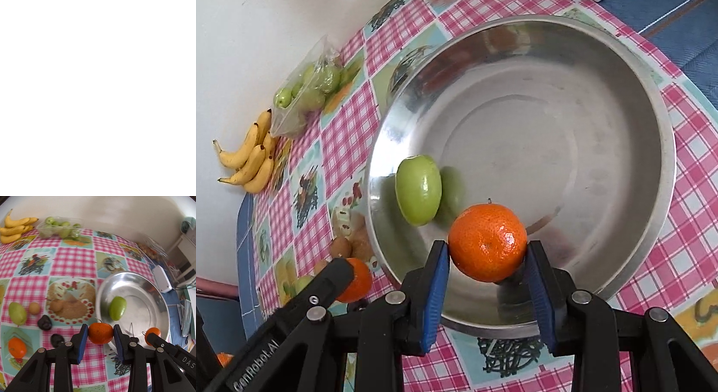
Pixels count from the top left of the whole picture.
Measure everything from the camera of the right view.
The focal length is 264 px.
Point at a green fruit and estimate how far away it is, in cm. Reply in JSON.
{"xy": [417, 189], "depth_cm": 18.9}
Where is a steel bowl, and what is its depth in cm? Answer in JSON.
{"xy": [571, 57], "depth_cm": 17.7}
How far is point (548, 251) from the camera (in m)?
0.164
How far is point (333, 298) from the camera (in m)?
0.124
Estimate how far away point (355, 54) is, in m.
0.383
